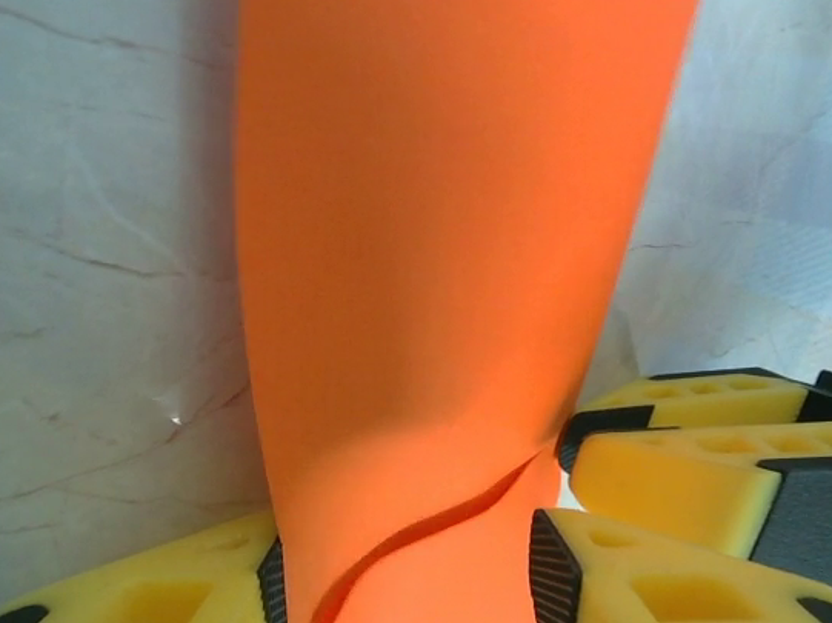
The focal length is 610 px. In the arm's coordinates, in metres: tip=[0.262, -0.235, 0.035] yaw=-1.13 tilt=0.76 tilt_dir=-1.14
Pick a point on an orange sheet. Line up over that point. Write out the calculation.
Orange sheet: pixel (451, 100)
Spot straight below the gripper: (355, 487)
Error right in the image ≈ 0.020 m
Error up in the image ≈ 0.061 m
Image right, in the arm's axes = (cos(yaw), sin(yaw)) = (cos(-1.13), sin(-1.13)) = (0.427, -0.904)
Image up, in the arm's axes = (-sin(yaw), cos(yaw)) = (0.904, 0.427)
Move = error right · image right + error up · image up = 0.020 · (0.427, -0.904) + 0.061 · (0.904, 0.427) = (0.064, 0.008) m
Goal = tip + move = (0.262, -0.235) + (0.064, 0.008) = (0.326, -0.227) m
Distance to move = √(0.064² + 0.008²) = 0.064 m
Lined up before the move (within 0.02 m)? 0.064 ≥ 0.02, so no
